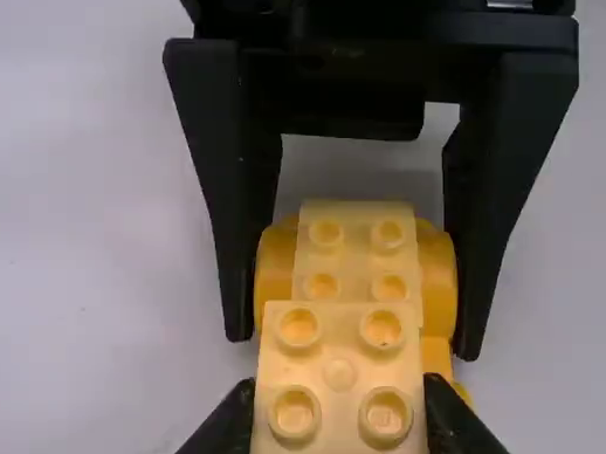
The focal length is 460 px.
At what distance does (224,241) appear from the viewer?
0.12 m

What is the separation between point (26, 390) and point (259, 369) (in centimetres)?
9.4

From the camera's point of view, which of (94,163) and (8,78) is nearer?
(94,163)

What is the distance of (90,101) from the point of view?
0.737 ft

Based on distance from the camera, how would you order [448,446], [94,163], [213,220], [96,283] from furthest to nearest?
[94,163] → [96,283] → [213,220] → [448,446]

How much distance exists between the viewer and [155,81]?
23.2 centimetres

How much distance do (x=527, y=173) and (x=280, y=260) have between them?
66 mm

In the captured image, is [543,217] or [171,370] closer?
[171,370]

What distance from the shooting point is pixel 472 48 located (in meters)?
0.10

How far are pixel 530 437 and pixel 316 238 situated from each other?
0.275 feet

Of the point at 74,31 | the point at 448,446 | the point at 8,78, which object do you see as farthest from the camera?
the point at 74,31

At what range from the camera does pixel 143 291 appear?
16.0cm

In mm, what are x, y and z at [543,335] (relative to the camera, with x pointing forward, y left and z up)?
(142, -78, -35)

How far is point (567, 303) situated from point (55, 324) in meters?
0.17

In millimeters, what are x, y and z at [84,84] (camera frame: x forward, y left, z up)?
(233, 106, 70)

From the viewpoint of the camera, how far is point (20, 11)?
0.28 m

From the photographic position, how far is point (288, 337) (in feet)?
0.31

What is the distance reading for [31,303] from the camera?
160mm

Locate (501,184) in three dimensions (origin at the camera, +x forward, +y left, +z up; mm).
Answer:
(108, -48, 10)

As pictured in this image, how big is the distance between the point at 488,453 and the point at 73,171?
0.624 ft

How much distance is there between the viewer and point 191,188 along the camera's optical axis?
0.19 metres

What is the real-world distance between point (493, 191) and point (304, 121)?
2.50 inches

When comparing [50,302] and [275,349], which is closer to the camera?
[275,349]
